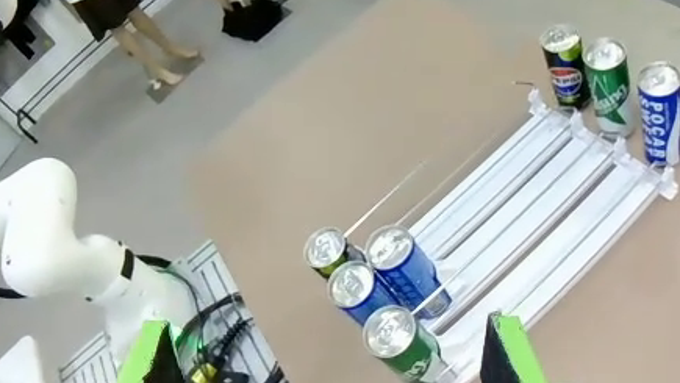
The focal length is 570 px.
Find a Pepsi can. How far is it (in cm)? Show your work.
Location: (358, 291)
Opposite edges: (339, 307), (376, 278)
Apparent size = √((376 - 339)² + (307 - 278)²) = 47 px
Real size ≈ 4.7 cm
Depth = focal length · real size / apparent size = 570 · 4.7 / 47 = 57.0 cm
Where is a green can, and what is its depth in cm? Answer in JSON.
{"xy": [604, 58], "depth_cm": 59.1}
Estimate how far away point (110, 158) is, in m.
3.121
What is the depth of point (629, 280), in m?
0.552
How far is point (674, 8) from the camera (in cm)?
184.1
